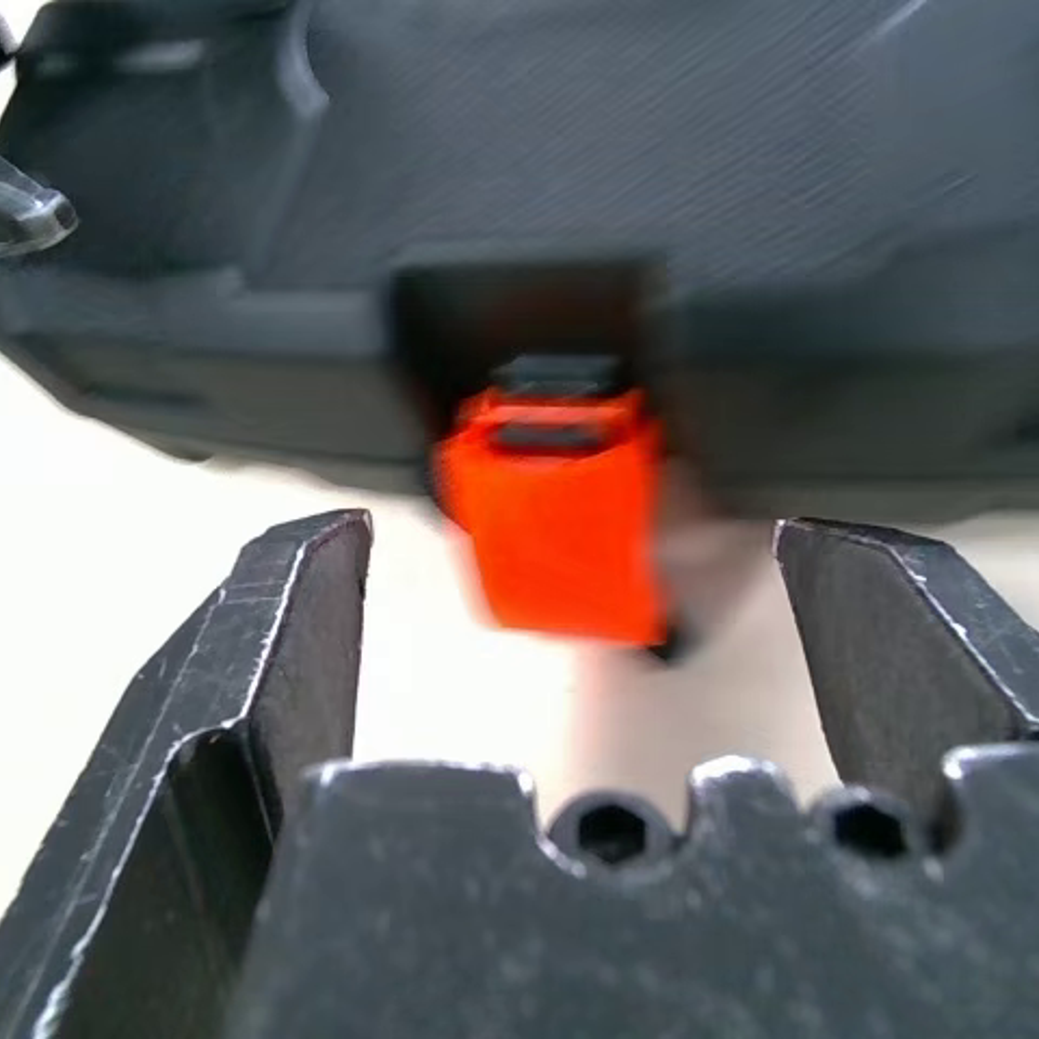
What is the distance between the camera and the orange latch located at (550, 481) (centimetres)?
11.0cm
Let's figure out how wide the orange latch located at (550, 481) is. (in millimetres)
26mm
